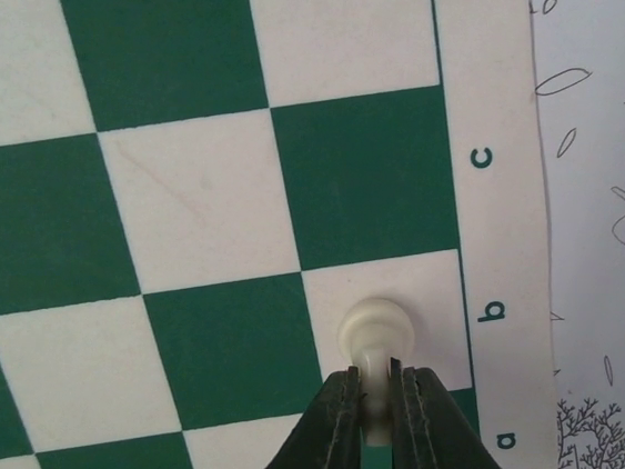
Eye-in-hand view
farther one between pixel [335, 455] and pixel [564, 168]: pixel [564, 168]
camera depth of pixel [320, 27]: 9.8 cm
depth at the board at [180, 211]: 11.0 cm
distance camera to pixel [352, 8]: 9.7 cm
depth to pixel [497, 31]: 9.6 cm
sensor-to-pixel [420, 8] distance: 9.6 cm
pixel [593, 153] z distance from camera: 10.2 cm
